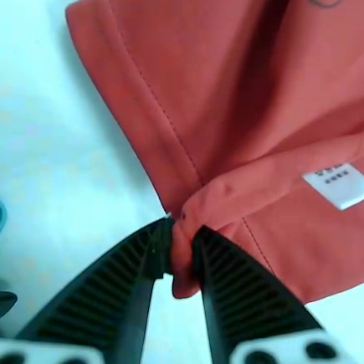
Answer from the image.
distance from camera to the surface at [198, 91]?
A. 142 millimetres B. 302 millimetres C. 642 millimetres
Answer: A.
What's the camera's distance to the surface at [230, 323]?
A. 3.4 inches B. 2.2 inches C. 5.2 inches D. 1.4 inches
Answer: A.
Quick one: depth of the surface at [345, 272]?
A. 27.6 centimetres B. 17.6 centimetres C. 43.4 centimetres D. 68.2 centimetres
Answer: B.
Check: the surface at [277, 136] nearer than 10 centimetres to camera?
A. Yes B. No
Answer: B.
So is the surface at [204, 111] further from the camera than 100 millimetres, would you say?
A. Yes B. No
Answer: A.
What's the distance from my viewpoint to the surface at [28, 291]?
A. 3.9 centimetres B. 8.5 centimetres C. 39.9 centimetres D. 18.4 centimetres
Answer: D.
